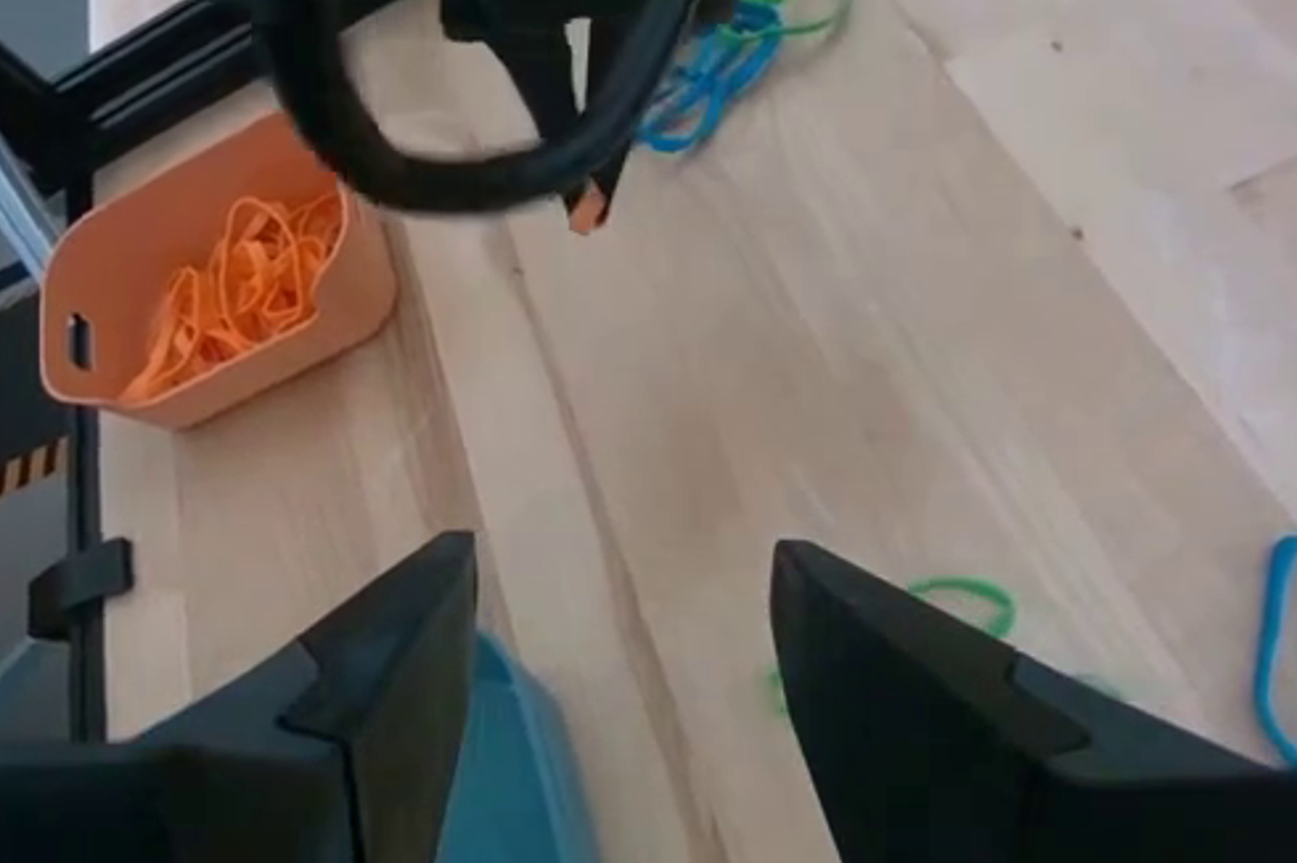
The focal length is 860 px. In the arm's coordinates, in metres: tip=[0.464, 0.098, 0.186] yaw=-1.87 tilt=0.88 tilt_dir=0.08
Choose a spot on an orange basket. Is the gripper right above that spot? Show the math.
Orange basket: pixel (144, 234)
Spot straight below the gripper: (828, 717)
Error right in the picture ≈ -0.279 m
Error up in the picture ≈ 0.223 m
Picture right, in the arm's axes = (cos(yaw), sin(yaw)) = (cos(-1.87), sin(-1.87)) = (-0.295, -0.956)
Picture up, in the arm's axes = (-sin(yaw), cos(yaw)) = (0.956, -0.295)
Move = error right · picture right + error up · picture up = -0.279 · (-0.295, -0.956) + 0.223 · (0.956, -0.295) = (0.295, 0.201) m
New position = tip + move = (0.464, 0.098) + (0.295, 0.201) = (0.759, 0.299) m
Distance to move = √(0.295² + 0.201²) = 0.357 m
Lined up (within 0.02 m)? 0.357 ≥ 0.02, so no
